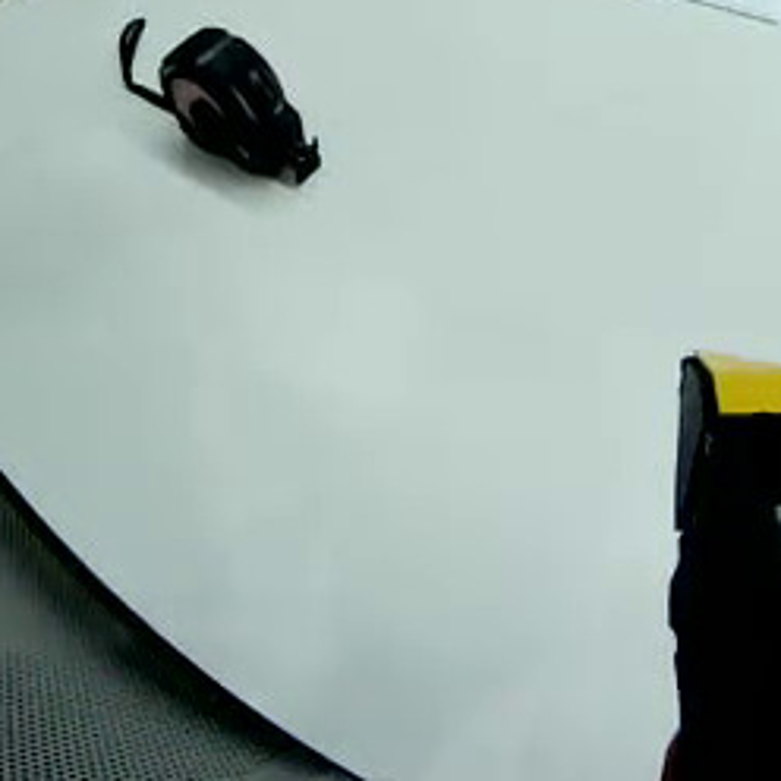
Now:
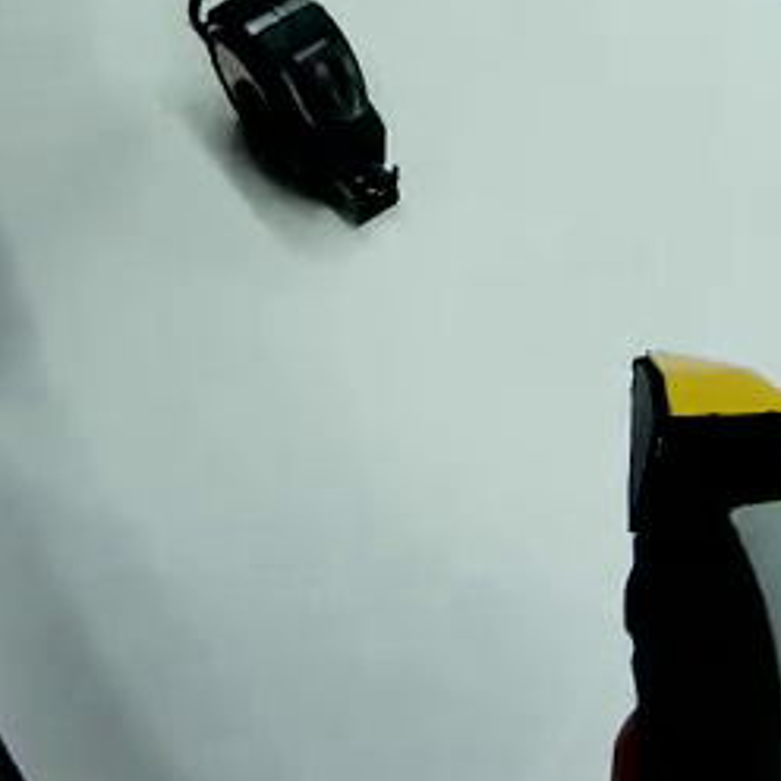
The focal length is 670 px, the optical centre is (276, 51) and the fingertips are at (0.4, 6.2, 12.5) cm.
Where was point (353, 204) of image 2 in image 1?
[290, 171]
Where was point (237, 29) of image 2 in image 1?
[190, 65]
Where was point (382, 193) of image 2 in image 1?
[309, 159]
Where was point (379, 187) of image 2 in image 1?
[305, 155]
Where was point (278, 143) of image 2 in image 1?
[227, 140]
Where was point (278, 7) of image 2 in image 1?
[215, 45]
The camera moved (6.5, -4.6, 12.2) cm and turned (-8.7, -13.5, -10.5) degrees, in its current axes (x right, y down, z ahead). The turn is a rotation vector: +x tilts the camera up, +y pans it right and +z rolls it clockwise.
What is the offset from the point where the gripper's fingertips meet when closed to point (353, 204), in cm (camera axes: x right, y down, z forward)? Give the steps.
Same point in image 1: (290, 171)
Lens distortion: small
Corrected for the turn = (290, 171) rotated by (8.7, 13.5, 10.5) degrees = (436, 85)
Parallax in y = 85 - 204 = -119 px
Pixels from centre = 85 - 51 = 34 px
Depth = (focal length * move down - pixels from centre * move ahead) / parallax = (670 * (-4.6) - 34 * 12.2) / (-119) = (-3082 - 414.8) / (-119) = -3496.8 / (-119) = 29.4 cm
Right of the camera: about 3.5 cm
Down from the camera: about 6.9 cm
From the fingertips = (right, down, depth) - fingertips = (3.5, 6.9, 29.4) - (0.4, 6.2, 12.5) = (3.1, 0.7, 16.9) cm
If I closed now, would that point be between the fingertips? no
